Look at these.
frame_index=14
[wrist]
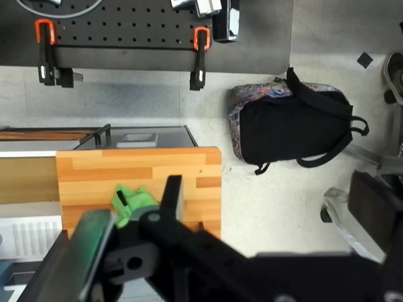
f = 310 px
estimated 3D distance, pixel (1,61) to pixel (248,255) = 123.3 cm
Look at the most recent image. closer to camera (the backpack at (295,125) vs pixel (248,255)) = The backpack at (295,125)
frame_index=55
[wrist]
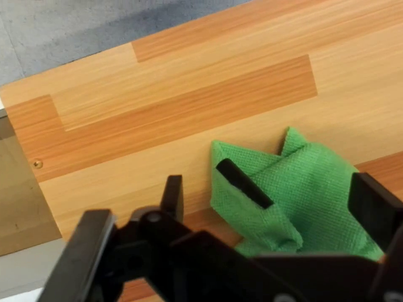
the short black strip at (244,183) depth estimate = 20.6 cm
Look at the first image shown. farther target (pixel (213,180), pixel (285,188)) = Pixel (285,188)
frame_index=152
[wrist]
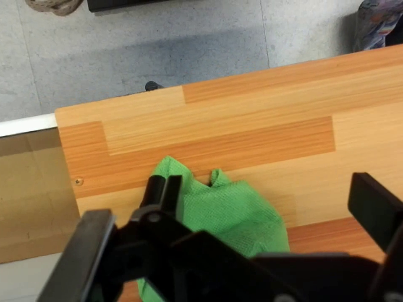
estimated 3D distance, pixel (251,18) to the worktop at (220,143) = 60.9 cm
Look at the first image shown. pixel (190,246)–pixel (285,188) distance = 136.7 cm
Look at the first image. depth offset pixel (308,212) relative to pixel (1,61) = 82.3 cm
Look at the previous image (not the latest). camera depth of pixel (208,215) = 24.5 cm
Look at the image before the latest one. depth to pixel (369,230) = 13.9 cm
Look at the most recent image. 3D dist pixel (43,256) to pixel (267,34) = 67.4 cm
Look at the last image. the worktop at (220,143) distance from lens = 25.9 cm
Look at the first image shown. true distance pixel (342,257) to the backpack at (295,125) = 107.8 cm
